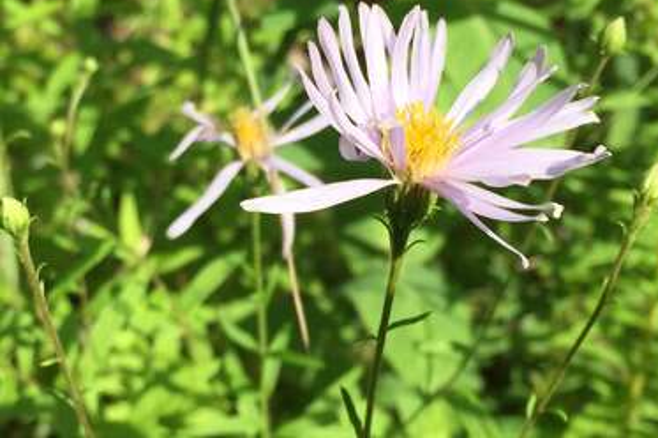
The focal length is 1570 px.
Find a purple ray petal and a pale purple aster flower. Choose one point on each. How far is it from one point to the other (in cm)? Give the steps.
Purple ray petal: at (523, 165), depth ~ 16.2 cm
Pale purple aster flower: at (426, 131), depth ~ 17.3 cm
Offset in the image plane ~ 1.1 cm
Depth offset = 17.3 - 16.2 = 1.1 cm
Total distance = sqrt(offset in the image plane**2 + depth offset**2) = sqrt(1.1**2 + 1.1**2) = 1.6 cm
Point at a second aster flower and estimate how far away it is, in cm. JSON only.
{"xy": [247, 152], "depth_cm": 20.8}
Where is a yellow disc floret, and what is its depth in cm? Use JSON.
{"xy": [426, 140], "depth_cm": 17.0}
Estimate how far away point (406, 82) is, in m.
0.180
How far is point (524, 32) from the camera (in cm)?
25.2
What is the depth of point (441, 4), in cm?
25.5
